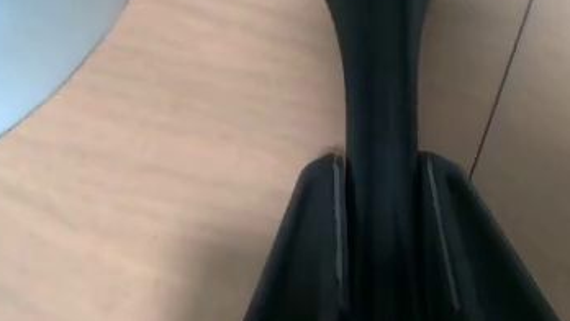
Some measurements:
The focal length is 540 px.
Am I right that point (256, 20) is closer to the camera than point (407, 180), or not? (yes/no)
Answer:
no
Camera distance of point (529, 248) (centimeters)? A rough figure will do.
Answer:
roughly 10 centimetres
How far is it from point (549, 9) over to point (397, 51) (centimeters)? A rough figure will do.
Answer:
roughly 4 centimetres
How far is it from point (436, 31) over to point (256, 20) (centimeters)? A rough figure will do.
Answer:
roughly 4 centimetres
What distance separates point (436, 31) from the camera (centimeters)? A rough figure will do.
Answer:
roughly 13 centimetres
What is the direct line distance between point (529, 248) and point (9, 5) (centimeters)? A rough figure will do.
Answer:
roughly 12 centimetres
